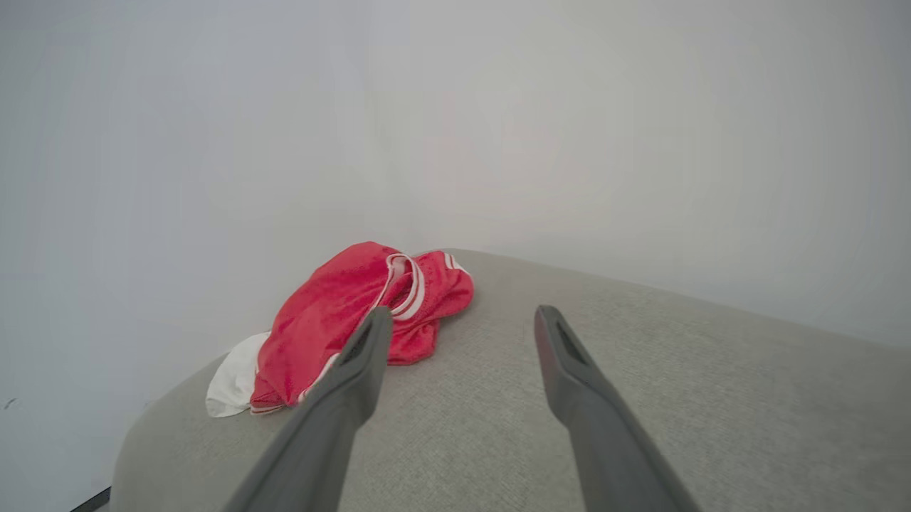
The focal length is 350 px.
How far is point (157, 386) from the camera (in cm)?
75.7
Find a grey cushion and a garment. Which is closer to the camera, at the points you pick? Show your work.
Grey cushion: at (770, 399), depth ≈ 23.2 cm
Garment: at (371, 278), depth ≈ 41.1 cm
Comparison: 23.2 < 41.1
Closer: grey cushion
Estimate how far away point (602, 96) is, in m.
0.427
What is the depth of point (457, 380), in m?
0.302
